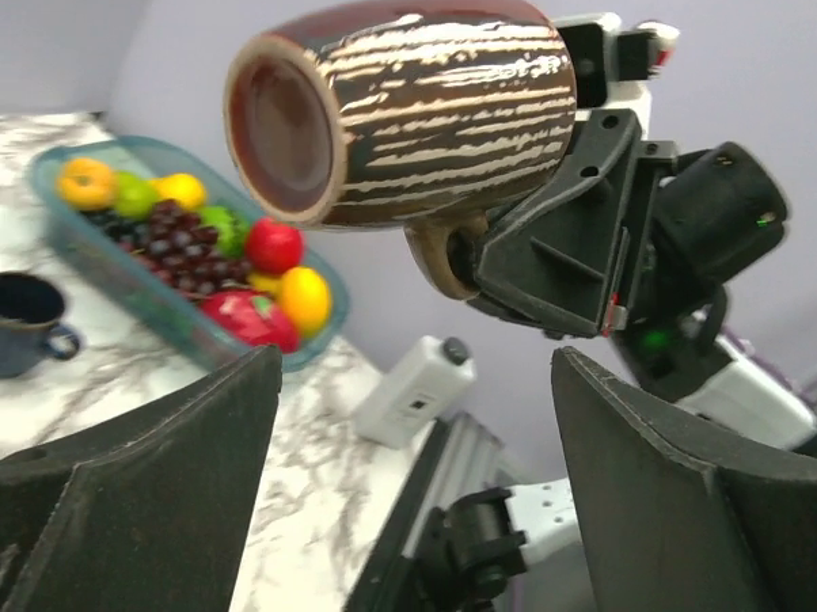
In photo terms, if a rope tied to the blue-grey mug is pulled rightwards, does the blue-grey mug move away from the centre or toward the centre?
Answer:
toward the centre
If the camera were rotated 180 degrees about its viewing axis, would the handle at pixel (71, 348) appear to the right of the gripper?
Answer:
yes
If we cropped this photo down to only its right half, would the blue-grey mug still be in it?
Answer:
no
